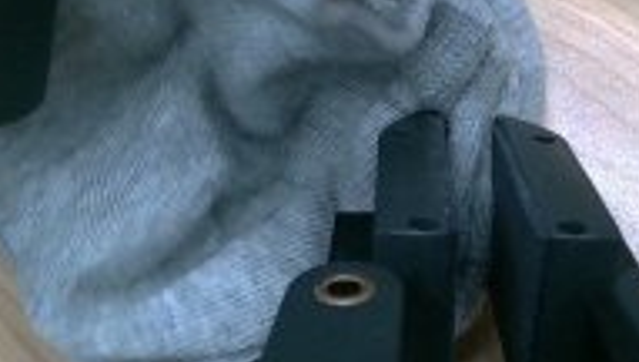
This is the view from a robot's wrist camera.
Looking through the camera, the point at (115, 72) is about 87 millimetres away.
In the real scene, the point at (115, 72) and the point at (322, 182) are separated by 29 millimetres, point to point.
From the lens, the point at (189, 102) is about 90 millimetres away.
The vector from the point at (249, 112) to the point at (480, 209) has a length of 32 millimetres.
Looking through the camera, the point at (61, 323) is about 98 millimetres away.
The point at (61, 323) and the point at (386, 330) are 54 millimetres apart.
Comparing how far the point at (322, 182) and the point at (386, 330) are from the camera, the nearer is the point at (386, 330).
